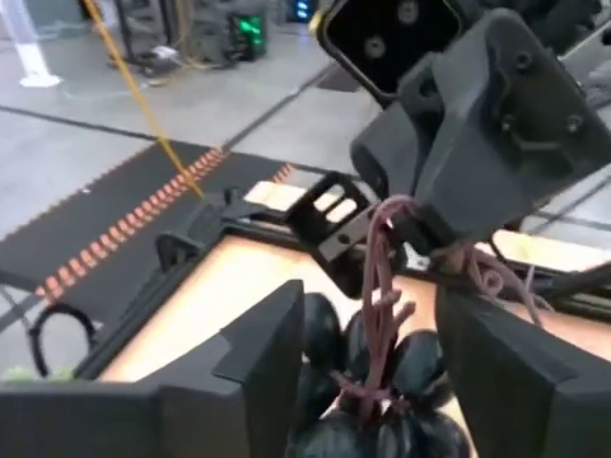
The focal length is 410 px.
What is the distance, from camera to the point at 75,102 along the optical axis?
11.991ft

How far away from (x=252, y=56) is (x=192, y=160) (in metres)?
2.474

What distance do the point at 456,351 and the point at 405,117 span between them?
0.082m

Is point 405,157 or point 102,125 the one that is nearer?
point 405,157

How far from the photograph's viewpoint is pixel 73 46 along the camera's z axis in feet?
16.691

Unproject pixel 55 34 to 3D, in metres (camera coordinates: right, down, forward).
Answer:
(-2.915, -2.271, 5.020)

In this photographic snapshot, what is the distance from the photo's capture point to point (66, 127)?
3215 mm

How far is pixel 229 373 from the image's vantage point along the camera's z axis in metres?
0.063

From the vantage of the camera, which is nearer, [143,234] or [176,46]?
[143,234]

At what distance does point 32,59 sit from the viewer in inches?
156.64

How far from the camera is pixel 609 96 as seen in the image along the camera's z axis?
104.9 cm

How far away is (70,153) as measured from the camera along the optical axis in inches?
113.45

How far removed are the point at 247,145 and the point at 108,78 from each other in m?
2.097

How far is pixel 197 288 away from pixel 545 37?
546 millimetres

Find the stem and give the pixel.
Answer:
(378,275)

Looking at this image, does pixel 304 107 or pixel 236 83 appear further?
pixel 236 83

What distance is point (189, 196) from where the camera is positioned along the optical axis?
2415mm

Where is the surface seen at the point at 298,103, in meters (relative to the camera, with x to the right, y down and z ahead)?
(-0.056, -1.117, 3.703)
